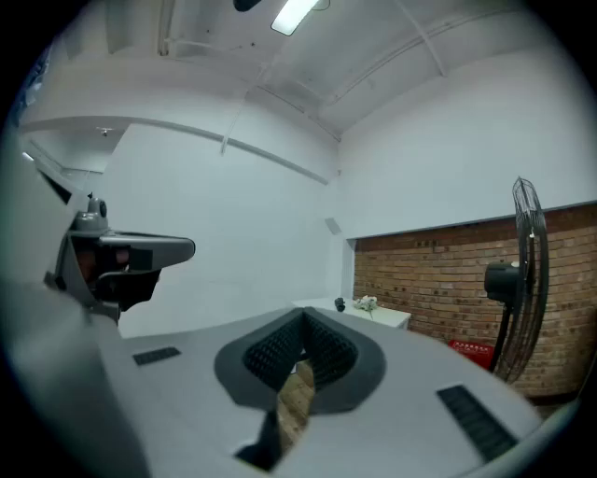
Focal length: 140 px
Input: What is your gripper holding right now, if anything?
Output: Nothing that can be seen.
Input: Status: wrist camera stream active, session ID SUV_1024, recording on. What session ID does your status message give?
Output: SUV_1024
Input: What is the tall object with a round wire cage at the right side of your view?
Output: It is a black fan.
Input: Along the viewing direction, how far away is the spot at column 381, row 208? Roughly is fine.
Output: I'd say 4 feet.
Input: Compute the norm of the vector from the point at column 342, row 305 to the spot at column 367, row 157. Roughly is fine.
Output: The distance is about 5 feet.
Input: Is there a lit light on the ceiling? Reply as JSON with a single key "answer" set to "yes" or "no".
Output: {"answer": "yes"}
